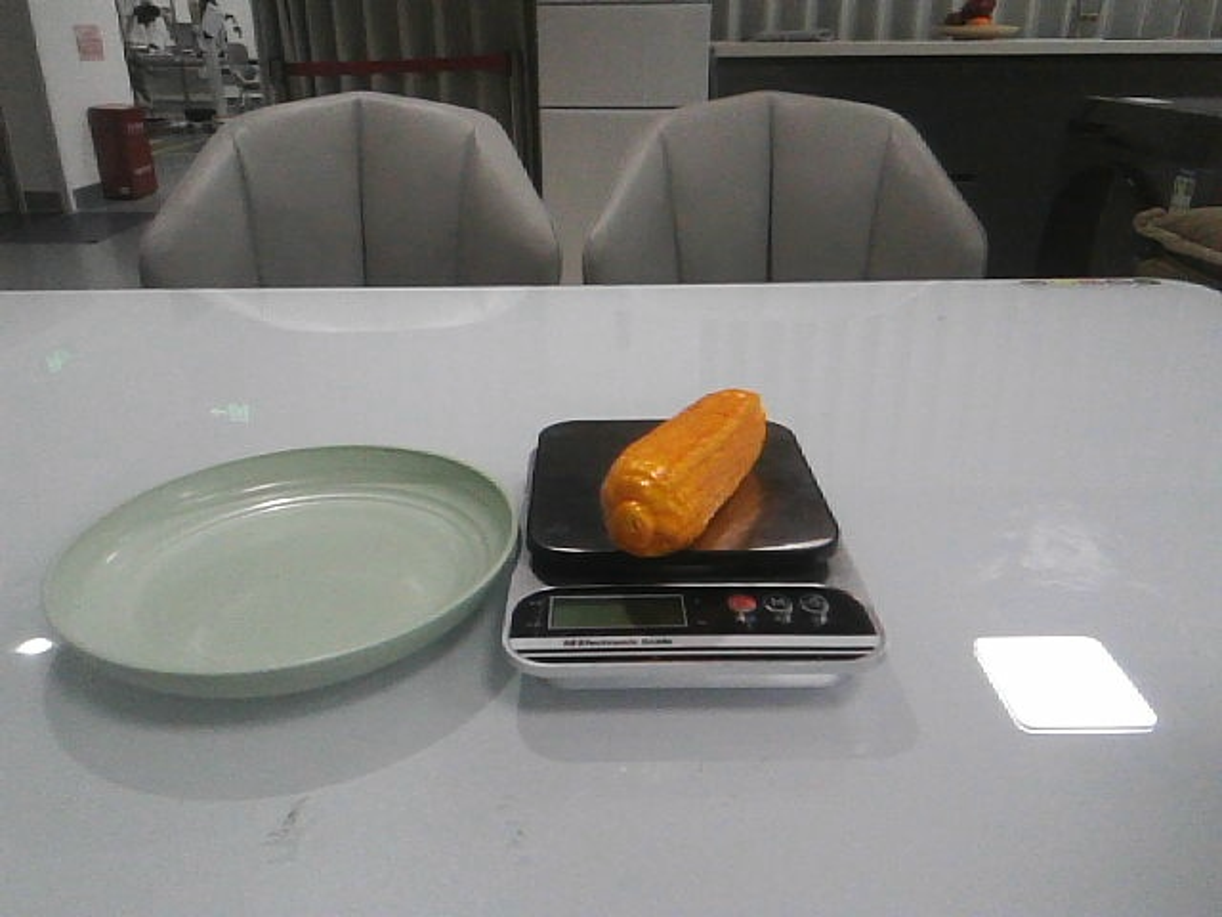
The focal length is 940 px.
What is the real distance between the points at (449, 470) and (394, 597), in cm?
9.2
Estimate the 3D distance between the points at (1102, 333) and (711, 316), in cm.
33.6
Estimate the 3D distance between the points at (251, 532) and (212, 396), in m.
0.251
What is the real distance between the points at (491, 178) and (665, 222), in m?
0.224
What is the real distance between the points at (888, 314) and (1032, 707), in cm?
55.5
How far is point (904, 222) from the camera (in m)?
1.144
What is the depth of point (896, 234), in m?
1.148
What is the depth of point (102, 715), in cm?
36.0
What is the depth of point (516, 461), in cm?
58.0
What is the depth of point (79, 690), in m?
0.374
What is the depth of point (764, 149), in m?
1.233
